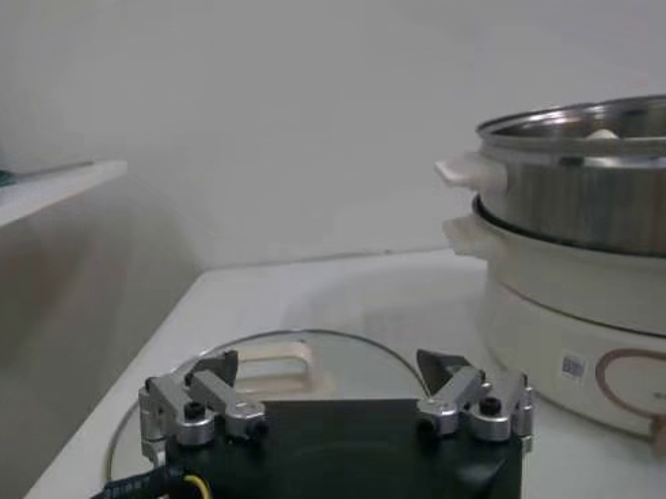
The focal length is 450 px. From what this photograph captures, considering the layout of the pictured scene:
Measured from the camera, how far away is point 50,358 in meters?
0.828

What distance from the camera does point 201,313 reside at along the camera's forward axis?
603 mm

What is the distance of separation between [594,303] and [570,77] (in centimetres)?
46.3

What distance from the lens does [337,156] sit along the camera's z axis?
2.288 feet

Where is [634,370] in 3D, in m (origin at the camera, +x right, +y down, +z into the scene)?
(0.204, 0.083, 0.313)

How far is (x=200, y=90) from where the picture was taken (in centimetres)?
66.7

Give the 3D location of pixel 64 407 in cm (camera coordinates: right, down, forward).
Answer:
(-55.0, 32.3, 86.9)

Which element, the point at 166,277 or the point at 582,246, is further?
the point at 166,277

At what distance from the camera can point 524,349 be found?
377mm

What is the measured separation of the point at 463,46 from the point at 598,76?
0.644 feet

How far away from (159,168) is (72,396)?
51.4 centimetres

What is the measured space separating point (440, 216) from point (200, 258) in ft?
1.338

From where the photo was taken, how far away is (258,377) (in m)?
0.387

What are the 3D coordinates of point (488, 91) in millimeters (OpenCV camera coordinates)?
(225, -229, 660)

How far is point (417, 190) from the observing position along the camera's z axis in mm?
713

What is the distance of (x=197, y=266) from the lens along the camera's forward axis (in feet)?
2.507

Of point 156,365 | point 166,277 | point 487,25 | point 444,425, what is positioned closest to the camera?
point 444,425

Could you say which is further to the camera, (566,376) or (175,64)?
(175,64)

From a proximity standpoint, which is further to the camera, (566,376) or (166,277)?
(166,277)

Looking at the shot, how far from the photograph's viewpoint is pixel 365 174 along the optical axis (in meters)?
0.705

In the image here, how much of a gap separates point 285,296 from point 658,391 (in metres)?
0.436

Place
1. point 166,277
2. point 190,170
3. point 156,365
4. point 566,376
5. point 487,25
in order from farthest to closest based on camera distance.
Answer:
point 166,277 → point 190,170 → point 487,25 → point 156,365 → point 566,376

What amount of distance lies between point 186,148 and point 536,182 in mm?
543
